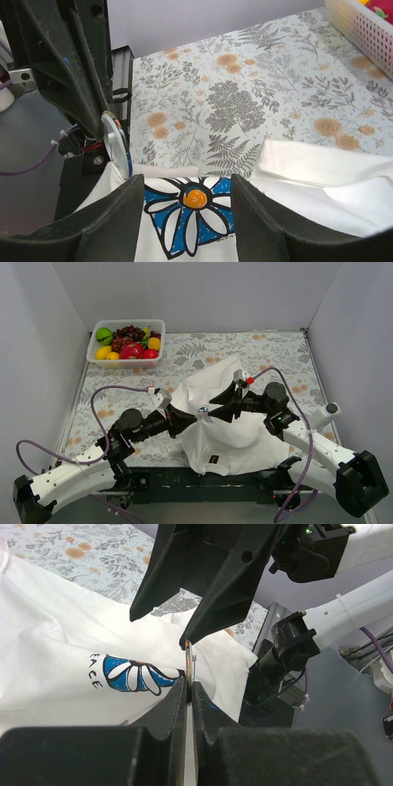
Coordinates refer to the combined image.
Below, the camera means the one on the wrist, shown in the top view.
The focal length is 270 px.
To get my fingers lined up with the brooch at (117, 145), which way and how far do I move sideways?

4.1 cm to the left.

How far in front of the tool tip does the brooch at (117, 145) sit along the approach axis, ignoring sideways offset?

About 2.1 cm.

